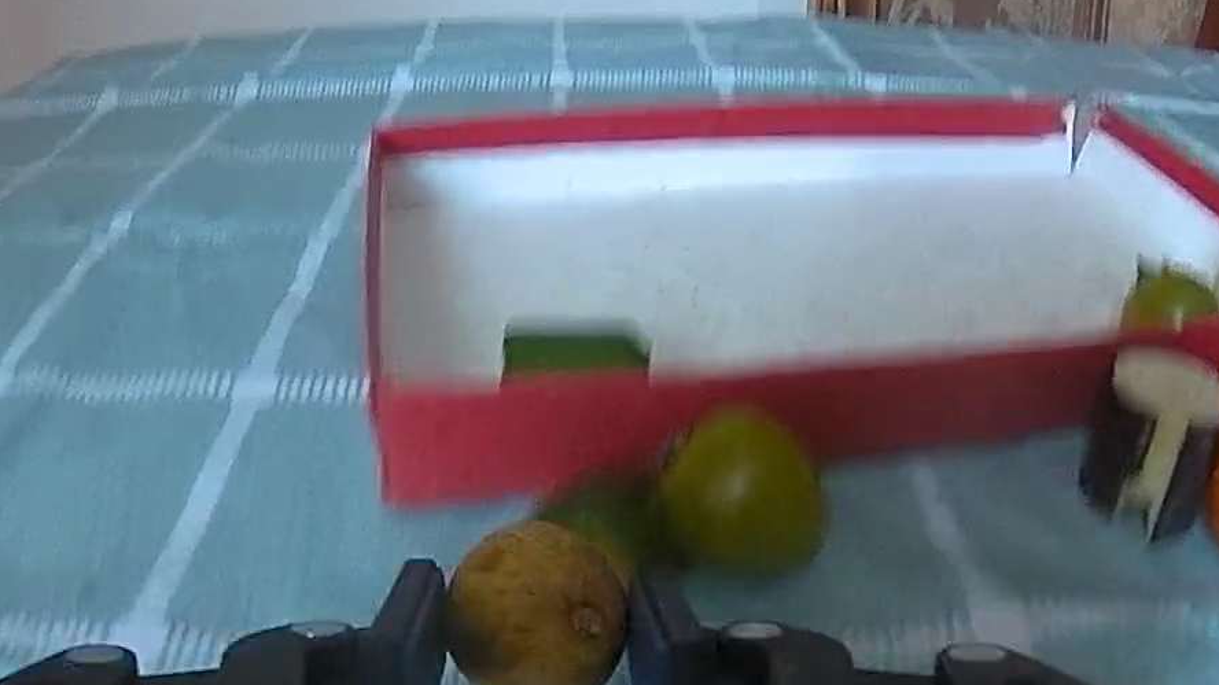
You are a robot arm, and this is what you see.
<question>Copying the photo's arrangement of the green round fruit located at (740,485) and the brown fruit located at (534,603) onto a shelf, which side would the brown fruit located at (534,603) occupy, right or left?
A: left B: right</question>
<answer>A</answer>
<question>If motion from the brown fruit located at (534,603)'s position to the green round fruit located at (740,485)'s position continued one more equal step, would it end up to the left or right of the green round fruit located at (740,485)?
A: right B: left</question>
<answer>A</answer>
